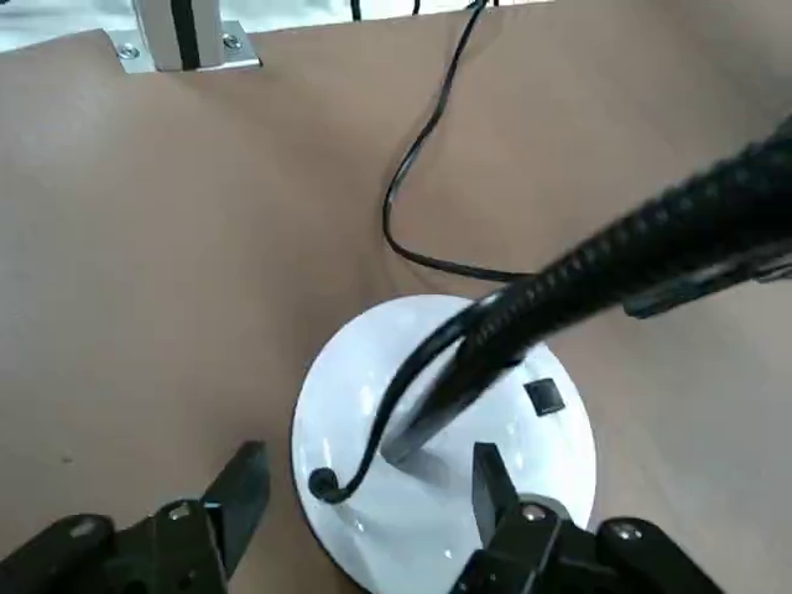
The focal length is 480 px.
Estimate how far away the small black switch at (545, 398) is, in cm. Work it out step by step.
True size ≈ 1.7 cm
Edges: (537, 379), (552, 412)
Apparent size = √((552 − 537)² + (412 − 379)²) = 36 px
Distance = focal length × true size / apparent size = 480 × 1.7 / 36 = 22.7 cm
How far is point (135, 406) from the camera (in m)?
0.200
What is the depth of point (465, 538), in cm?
19.4
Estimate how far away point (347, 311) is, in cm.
24.2
